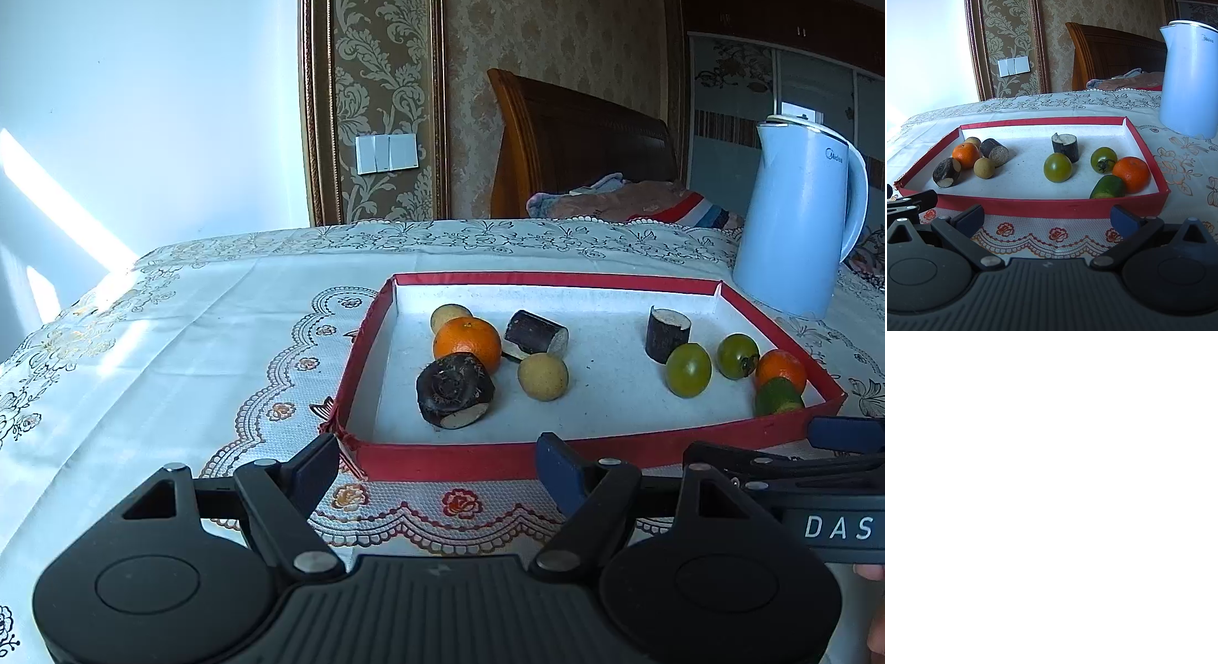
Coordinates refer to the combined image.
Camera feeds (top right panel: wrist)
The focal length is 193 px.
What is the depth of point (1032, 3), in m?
0.798
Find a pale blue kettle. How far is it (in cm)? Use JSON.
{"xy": [1197, 80], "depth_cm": 25.1}
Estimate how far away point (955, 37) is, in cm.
70.4
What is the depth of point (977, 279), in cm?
4.6
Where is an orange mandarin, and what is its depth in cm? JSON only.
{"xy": [965, 154], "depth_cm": 26.0}
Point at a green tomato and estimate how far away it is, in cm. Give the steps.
Pixel: (1057, 166)
Endpoints: (1043, 167), (1072, 167)
Size in pixels = 1072 − 1043 = 29 px
Real size ≈ 3.3 cm
Depth = focal length × real size / size in pixels = 193 × 3.3 / 29 = 22.0 cm
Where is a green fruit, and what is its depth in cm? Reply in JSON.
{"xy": [1108, 187], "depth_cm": 16.6}
